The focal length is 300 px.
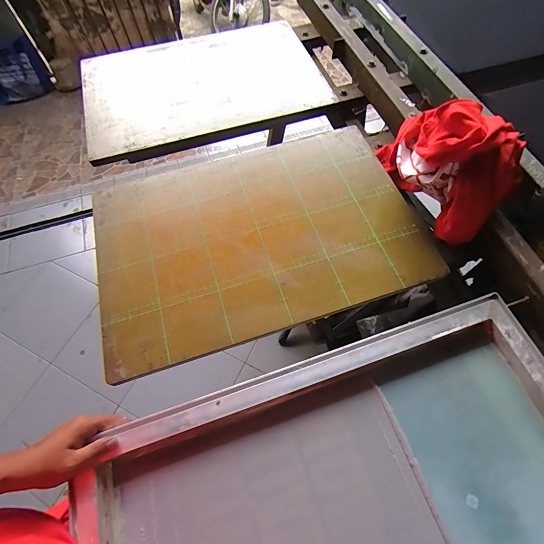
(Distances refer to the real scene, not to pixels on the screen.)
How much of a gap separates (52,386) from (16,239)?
817 millimetres

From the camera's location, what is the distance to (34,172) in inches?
69.70

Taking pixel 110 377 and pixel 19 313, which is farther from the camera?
pixel 19 313

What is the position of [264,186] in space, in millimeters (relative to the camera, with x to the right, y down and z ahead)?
(-14, -174, 618)

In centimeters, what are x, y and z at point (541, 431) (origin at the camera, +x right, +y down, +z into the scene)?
(36.3, 21.5, 41.0)

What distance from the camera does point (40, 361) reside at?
4.437 feet

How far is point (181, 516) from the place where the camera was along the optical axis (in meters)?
0.387

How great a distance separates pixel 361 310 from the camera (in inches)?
41.80

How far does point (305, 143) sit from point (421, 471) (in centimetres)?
62.7

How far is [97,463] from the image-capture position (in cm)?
39.5

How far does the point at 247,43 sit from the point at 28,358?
60.83 inches

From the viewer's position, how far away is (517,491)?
0.387 m

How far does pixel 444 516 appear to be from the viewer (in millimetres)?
382

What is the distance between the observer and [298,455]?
41.1 centimetres

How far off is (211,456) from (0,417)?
149.2 cm

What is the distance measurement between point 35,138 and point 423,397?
255.6 centimetres

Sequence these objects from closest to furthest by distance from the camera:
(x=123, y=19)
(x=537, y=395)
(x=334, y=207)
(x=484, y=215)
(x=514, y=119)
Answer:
(x=537, y=395) → (x=484, y=215) → (x=334, y=207) → (x=514, y=119) → (x=123, y=19)

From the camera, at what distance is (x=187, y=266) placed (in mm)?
545

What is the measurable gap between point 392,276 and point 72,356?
1429mm

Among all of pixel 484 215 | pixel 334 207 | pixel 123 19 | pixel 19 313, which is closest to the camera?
pixel 484 215

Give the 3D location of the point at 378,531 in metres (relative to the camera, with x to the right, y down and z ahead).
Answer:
(0.131, 0.322, 0.377)

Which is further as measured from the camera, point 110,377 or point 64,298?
point 64,298
